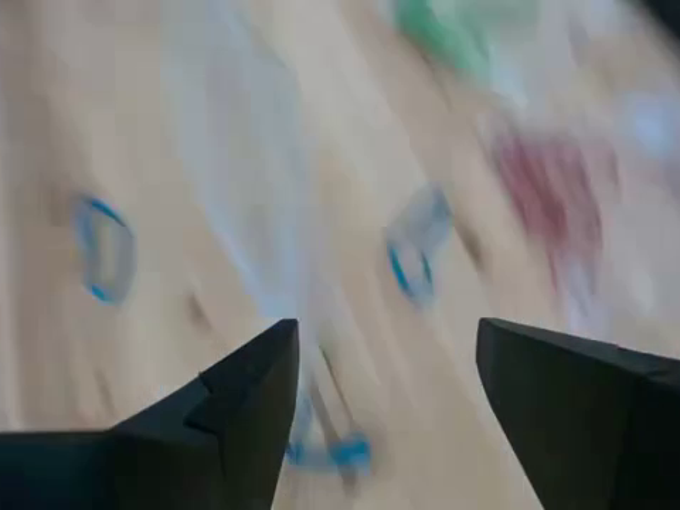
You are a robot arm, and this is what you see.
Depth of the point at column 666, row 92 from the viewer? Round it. about 35 centimeters
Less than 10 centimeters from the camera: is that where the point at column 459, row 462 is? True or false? false
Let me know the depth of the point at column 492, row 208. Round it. about 32 centimeters
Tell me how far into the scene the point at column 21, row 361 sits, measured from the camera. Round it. about 30 centimeters
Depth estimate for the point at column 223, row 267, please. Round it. about 32 centimeters
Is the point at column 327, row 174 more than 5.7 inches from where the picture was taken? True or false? true
